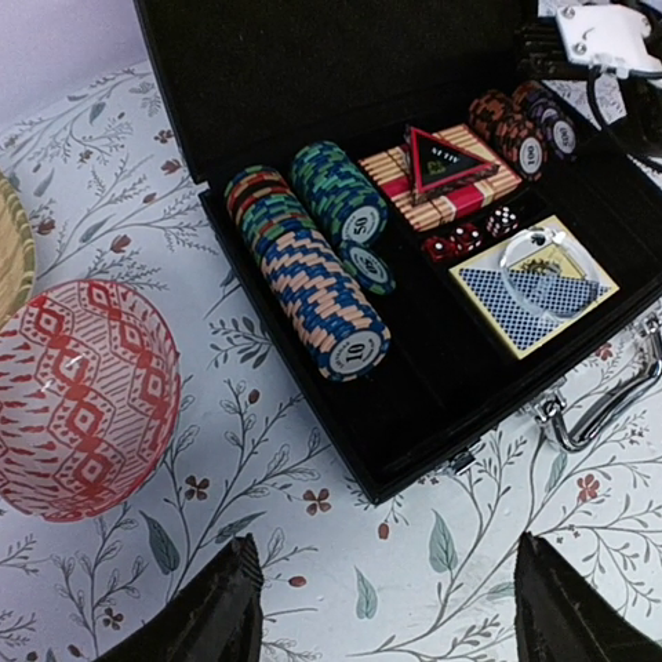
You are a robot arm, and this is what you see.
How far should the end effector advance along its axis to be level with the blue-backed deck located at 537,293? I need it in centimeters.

17.5 centimeters

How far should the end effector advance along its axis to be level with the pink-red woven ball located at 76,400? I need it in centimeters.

11.5 centimeters

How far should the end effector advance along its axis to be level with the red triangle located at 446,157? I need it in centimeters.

24.4 centimeters

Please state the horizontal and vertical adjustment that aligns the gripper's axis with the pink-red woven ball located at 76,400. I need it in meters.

Left: 0.171 meters, down: 0.044 meters

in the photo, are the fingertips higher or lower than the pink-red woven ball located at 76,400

Lower

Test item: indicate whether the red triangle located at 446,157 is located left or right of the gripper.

Right

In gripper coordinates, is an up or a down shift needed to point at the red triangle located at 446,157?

Up

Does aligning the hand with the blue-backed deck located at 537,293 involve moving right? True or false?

True

